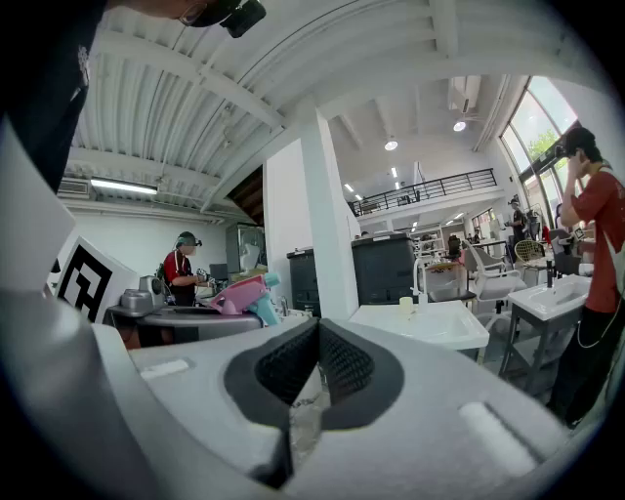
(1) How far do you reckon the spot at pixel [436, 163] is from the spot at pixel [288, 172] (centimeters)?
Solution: distance from the spot at pixel [436, 163] to the spot at pixel [288, 172] is roughly 631 cm
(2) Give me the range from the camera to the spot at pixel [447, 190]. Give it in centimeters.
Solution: The spot at pixel [447, 190] has a depth from the camera of 433 cm.
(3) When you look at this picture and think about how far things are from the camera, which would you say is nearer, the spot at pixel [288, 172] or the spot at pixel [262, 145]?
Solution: Of the two, the spot at pixel [288, 172] and the spot at pixel [262, 145], the one nearest the camera is the spot at pixel [262, 145].
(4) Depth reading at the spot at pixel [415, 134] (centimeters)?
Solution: The camera depth at the spot at pixel [415, 134] is 443 cm.
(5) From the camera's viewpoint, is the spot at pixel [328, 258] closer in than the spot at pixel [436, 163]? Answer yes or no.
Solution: yes
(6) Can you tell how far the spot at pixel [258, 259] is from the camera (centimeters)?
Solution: The range from the camera to the spot at pixel [258, 259] is 248 cm.
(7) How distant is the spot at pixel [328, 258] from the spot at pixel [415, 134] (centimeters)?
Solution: The distance from the spot at pixel [415, 134] to the spot at pixel [328, 258] is 705 cm.
